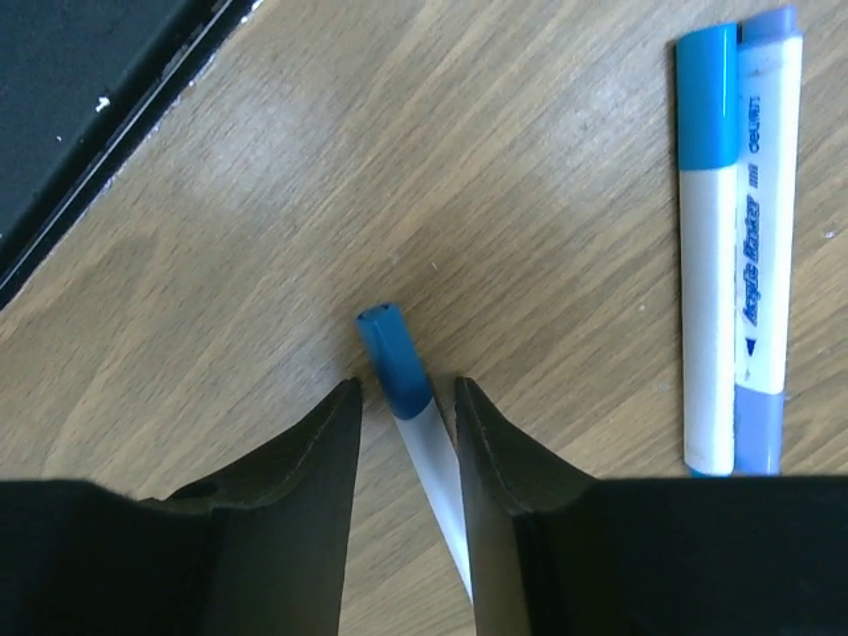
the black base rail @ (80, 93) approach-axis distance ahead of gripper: 5cm.
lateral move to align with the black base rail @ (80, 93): 8cm left.
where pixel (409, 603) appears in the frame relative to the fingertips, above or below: Below.
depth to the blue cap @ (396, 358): 14cm.
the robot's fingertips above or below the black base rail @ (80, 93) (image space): Below.
